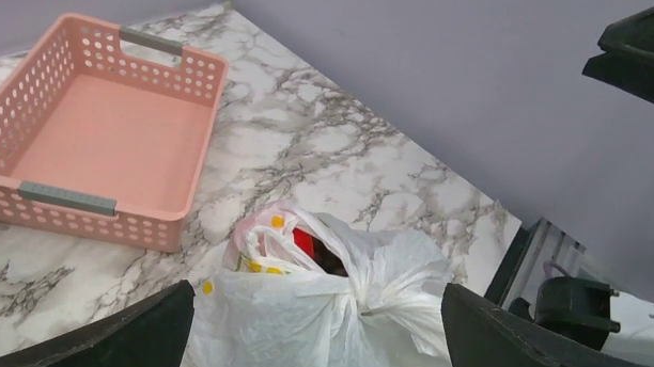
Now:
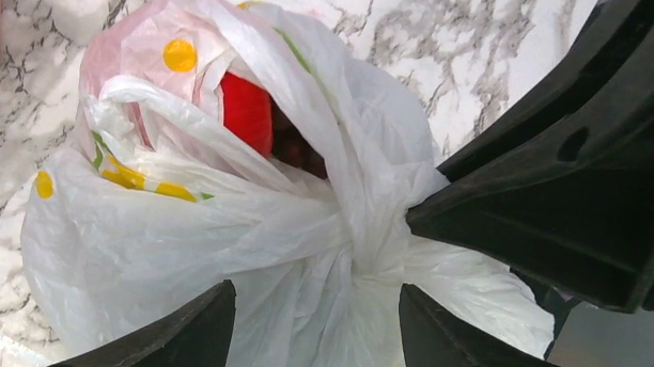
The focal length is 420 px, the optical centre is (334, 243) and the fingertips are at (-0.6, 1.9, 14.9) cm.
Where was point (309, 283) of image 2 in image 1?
[337, 311]
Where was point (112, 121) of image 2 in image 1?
[254, 240]
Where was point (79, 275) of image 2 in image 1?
[221, 328]
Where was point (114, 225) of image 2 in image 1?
[247, 288]
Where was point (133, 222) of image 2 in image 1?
[256, 284]
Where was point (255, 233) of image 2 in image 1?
[309, 284]
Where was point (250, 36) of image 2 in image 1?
[305, 214]
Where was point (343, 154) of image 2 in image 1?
[348, 254]
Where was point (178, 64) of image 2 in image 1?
[276, 224]
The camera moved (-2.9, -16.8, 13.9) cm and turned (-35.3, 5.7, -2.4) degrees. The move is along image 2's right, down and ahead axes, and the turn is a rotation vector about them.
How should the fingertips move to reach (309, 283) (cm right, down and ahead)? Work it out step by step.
Same point in image 1: (337, 311)
Lens distortion: small
With the camera's turn undone = (337, 311) rotated by (35.3, -5.7, 2.4) degrees = (295, 36)
Parallax in y = 36 - 283 = -247 px
Pixels from centre = 36 - 243 = -207 px
Depth = (focal length · move down - pixels from centre · move ahead) / parallax = (420 · (-16.8) - (-207) · 13.9) / (-247) = (-7056 - (-2877.3)) / (-247) = -4178.7 / (-247) = 16.9 cm
Right of the camera = (x - centre x) · depth / focal length = (309 - 334) · 16.9 / 420 = -1.0 cm
Down from the camera = (y - centre y) · depth / focal length = (283 - 243) · 16.9 / 420 = 1.6 cm
Offset = (right, down, depth) - fingertips = (-1.0, 1.6, 16.9) - (-0.6, 1.9, 14.9) = (-0.4, -0.3, 2.0) cm
Between the fingers? maybe
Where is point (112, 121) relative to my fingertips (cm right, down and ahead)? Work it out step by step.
Same point in image 1: (254, 240)
Lens distortion: small
With the camera's turn undone = (254, 240) rotated by (35.3, -5.7, 2.4) degrees = (190, -70)
Parallax in y = -70 - 121 = -191 px
Pixels from centre = -70 - 243 = -313 px
Depth = (focal length · move down - pixels from centre · move ahead) / parallax = (420 · (-16.8) - (-313) · 13.9) / (-191) = (-7056 - (-4350.7)) / (-191) = -2705.3 / (-191) = 14.2 cm
Right of the camera = (x - centre x) · depth / focal length = (112 - 334) · 14.2 / 420 = -7.5 cm
Down from the camera = (y - centre y) · depth / focal length = (121 - 243) · 14.2 / 420 = -4.1 cm
Offset = (right, down, depth) - fingertips = (-7.5, -4.1, 14.2) - (-0.6, 1.9, 14.9) = (-6.9, -6.0, -0.7) cm
Between the fingers? no
